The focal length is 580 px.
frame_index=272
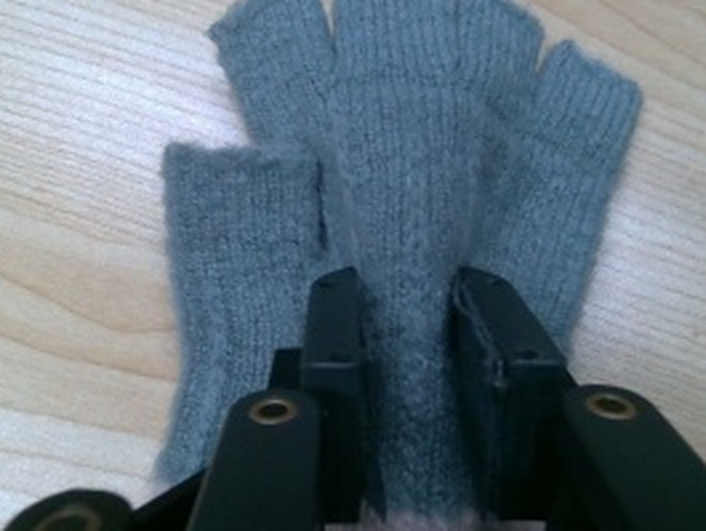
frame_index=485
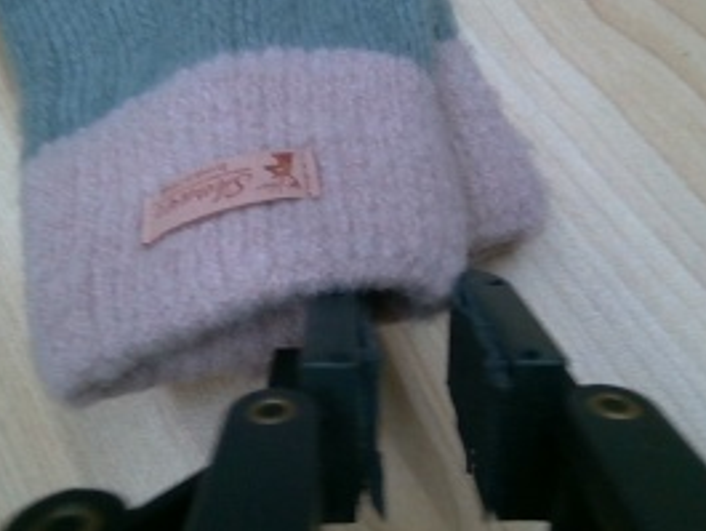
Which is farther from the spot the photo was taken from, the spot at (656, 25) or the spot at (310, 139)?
The spot at (656, 25).

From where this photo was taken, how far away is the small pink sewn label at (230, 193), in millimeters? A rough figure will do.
104 mm.

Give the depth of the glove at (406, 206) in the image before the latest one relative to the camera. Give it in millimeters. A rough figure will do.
96 mm.

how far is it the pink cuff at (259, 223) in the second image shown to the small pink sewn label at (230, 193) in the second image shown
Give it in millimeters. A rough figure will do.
19 mm.

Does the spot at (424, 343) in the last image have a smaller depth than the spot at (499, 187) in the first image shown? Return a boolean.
False

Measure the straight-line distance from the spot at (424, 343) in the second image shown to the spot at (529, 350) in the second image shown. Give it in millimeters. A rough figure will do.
57 mm.

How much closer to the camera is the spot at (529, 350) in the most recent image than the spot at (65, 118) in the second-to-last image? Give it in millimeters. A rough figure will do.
57 mm.

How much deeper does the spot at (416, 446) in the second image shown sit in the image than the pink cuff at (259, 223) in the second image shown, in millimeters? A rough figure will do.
37 mm.

